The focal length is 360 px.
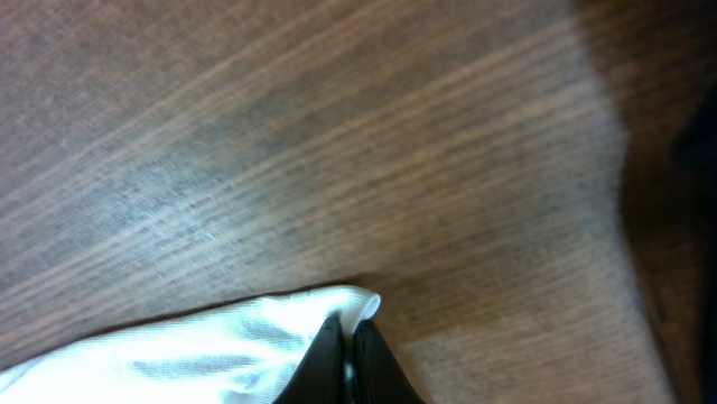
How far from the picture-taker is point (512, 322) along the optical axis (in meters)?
0.091

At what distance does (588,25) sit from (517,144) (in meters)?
0.028

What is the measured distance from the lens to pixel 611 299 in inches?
3.41

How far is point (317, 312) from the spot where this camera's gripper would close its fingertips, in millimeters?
11

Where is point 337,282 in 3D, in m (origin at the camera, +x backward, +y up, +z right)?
(-0.096, -0.021, -0.005)

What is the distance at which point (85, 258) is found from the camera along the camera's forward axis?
0.349ft

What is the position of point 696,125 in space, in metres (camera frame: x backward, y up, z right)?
(-0.076, 0.016, 0.072)

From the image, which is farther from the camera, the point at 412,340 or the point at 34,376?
the point at 34,376

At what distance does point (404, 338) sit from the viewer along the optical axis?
3.81 inches

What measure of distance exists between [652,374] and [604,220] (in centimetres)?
4.2

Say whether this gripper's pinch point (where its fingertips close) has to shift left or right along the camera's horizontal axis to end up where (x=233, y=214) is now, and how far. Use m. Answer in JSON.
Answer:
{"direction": "left", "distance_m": 0.032}

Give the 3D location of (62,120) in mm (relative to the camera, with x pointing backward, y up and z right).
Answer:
(-98, 22, -79)

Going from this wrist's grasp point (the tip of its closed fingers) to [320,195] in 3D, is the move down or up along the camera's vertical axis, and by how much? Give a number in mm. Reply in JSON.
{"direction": "up", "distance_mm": 36}

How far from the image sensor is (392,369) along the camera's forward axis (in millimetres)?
65

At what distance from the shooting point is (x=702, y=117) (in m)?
0.076

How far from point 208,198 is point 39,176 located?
52 mm

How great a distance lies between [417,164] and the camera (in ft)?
0.284

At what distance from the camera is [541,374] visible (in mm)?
93

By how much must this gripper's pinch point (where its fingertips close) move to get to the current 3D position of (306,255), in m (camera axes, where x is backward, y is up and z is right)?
(-0.001, 0.021, -0.013)

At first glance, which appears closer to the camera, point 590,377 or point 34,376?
point 590,377

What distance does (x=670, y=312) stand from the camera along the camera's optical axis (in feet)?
0.280

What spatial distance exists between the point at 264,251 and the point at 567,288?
0.077m

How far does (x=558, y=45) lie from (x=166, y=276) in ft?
0.376

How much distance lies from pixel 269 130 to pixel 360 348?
0.055m
